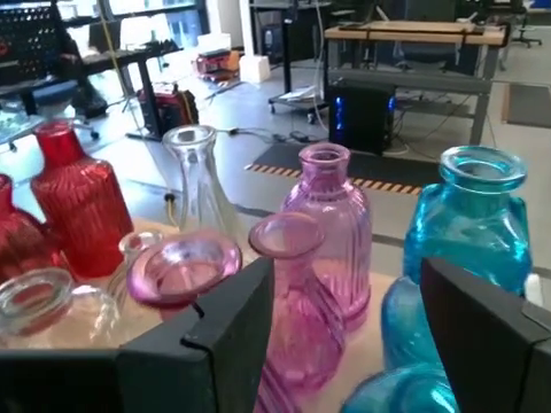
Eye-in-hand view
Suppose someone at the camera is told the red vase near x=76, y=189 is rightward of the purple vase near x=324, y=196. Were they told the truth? no
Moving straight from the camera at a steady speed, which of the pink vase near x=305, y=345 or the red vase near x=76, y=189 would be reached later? the red vase
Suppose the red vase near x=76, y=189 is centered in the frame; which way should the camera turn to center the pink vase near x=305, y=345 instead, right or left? right
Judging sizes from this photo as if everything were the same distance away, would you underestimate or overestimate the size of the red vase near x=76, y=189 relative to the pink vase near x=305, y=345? underestimate
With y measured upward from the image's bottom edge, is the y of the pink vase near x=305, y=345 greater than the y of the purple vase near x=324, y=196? no
